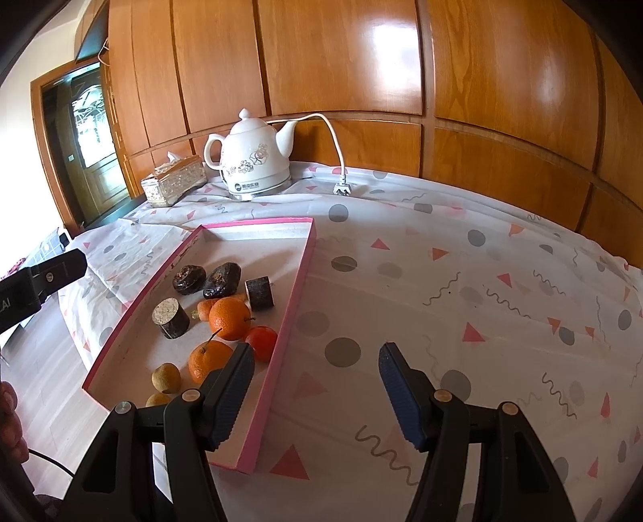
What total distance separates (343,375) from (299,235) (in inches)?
8.12

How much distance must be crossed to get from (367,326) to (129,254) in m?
0.460

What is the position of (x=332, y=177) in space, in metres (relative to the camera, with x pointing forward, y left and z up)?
(0.498, -0.035, 0.219)

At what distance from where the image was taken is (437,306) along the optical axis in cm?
23.1

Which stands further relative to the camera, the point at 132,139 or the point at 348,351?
the point at 132,139

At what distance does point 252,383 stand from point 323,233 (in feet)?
0.741

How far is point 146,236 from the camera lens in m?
0.433

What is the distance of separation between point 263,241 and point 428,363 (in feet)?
0.849

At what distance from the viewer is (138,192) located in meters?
1.141

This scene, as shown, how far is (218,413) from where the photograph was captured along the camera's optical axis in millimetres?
67

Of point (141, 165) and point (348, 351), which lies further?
point (141, 165)

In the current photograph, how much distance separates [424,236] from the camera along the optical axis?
330mm

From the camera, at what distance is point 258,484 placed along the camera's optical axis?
0.120 metres

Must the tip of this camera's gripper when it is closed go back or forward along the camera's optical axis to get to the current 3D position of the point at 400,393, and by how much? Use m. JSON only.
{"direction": "back", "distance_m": 0.048}

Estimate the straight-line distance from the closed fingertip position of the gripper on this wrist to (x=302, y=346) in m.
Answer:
0.081

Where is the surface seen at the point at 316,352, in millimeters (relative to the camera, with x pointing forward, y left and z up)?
(202, 0, -61)

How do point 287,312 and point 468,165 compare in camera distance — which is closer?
point 287,312

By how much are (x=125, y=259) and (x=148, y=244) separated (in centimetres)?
5.7

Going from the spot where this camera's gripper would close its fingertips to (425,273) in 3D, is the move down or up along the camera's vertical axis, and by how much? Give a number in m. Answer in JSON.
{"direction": "up", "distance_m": 0.044}

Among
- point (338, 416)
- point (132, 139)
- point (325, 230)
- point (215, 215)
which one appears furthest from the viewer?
point (132, 139)

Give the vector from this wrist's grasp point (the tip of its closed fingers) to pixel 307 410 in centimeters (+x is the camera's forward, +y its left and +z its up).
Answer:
(3.4, 0.8, -5.9)

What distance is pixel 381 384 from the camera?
0.175 m

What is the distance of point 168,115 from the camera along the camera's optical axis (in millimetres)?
648

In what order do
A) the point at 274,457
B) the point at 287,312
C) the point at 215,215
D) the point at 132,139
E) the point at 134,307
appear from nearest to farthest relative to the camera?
the point at 274,457
the point at 287,312
the point at 134,307
the point at 215,215
the point at 132,139

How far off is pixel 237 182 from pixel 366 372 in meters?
0.441

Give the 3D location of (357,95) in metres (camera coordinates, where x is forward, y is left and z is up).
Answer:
(0.391, -0.082, 0.369)

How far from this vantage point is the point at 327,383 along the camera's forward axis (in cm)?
18.0
